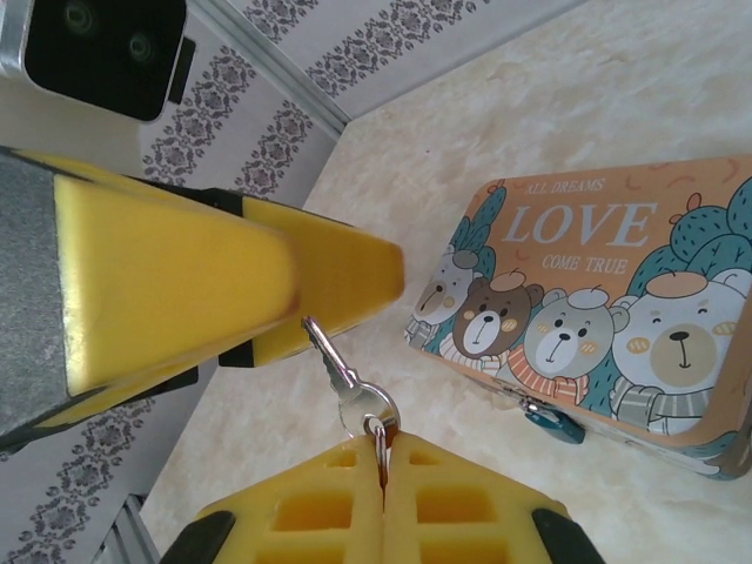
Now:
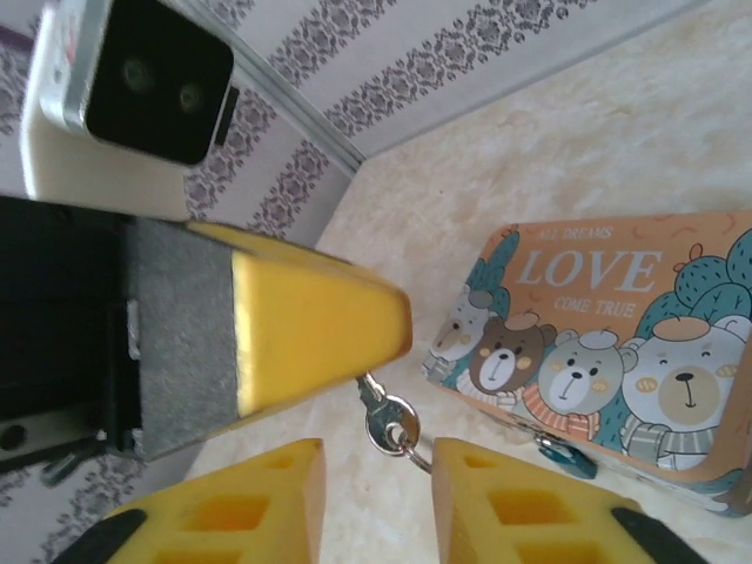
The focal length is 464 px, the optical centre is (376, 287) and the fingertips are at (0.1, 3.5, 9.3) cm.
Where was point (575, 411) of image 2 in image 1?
[562, 375]
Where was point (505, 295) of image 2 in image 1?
[491, 254]
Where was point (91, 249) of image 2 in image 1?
out of view
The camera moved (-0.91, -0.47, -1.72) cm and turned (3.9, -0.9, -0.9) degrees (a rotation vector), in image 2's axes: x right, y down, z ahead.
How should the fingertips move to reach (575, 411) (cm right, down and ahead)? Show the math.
Same point in image 1: (562, 375)
Lens distortion: small
Without the rotation = (562, 375) rotated by (-3.9, 0.9, 0.9) degrees = (572, 412)
Parallax in x = 572 − 575 = -3 px, too small to triangulate
Depth by eye ≈ 21.9 cm
Right of the camera = (x − centre x) × depth ÷ focal length = (575 − 376) × 21.9 ÷ 464 = 9.4 cm
Down from the camera = (y − centre y) × depth ÷ focal length = (411 − 287) × 21.9 ÷ 464 = 5.9 cm
From the fingertips = (right, down, depth) − fingertips = (9.4, 5.9, 21.9) − (0.1, 3.5, 9.3) = (9.3, 2.4, 12.6) cm
Would closing now pinch that exact spot? no
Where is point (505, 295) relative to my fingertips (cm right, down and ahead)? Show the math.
Same point in image 1: (491, 254)
Lens distortion: small
Without the rotation = (491, 254) rotated by (-3.9, 0.9, 0.9) degrees = (499, 287)
Parallax in y = 287 − 295 = -8 px, too small to triangulate
Depth by eye ≈ 29.8 cm
Right of the camera = (x − centre x) × depth ÷ focal length = (505 − 376) × 29.8 ÷ 464 = 8.3 cm
Down from the camera = (y − centre y) × depth ÷ focal length = (295 − 287) × 29.8 ÷ 464 = 0.5 cm
From the fingertips = (right, down, depth) − fingertips = (8.3, 0.5, 29.8) − (0.1, 3.5, 9.3) = (8.2, -3.0, 20.5) cm
Would closing now pinch that exact spot? no
